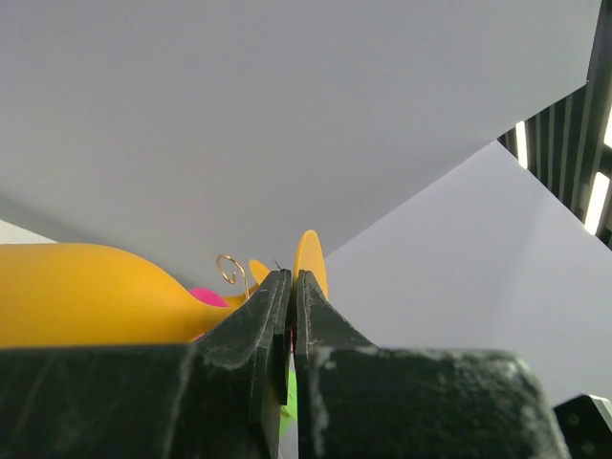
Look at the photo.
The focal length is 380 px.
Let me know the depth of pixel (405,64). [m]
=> Pixel (405,64) sits about 0.766 meters away.
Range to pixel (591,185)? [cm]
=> I'd estimate 301.9 centimeters.
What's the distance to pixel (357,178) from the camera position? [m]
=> I'd say 0.975 meters.
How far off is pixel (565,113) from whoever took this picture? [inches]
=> Approximately 110.2 inches.
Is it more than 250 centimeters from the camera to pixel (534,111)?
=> no
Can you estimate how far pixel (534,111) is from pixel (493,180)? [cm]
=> About 22.2 centimeters.
